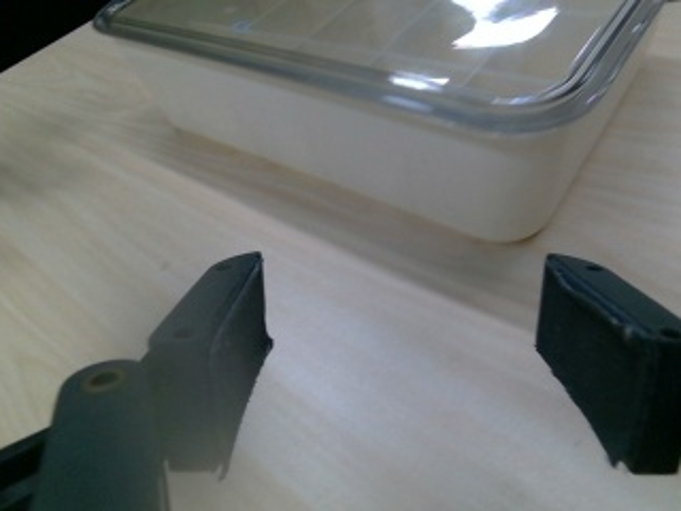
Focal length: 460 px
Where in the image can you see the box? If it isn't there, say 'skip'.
(390,137)

